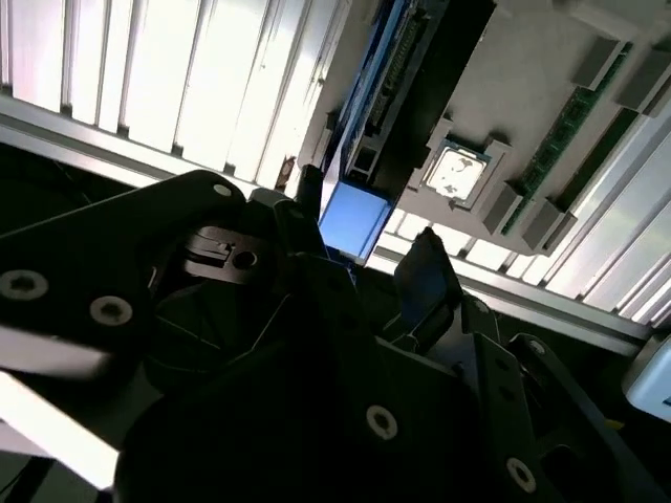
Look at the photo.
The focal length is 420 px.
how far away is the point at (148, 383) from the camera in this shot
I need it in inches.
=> About 2.7 inches.
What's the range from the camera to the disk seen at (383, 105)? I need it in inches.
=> About 5.4 inches.
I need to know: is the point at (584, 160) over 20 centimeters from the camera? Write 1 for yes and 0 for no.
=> 1
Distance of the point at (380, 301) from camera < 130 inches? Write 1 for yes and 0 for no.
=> 1
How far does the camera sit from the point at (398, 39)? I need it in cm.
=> About 13.4 centimeters.
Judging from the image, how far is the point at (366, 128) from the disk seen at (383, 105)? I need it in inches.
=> About 0.4 inches.
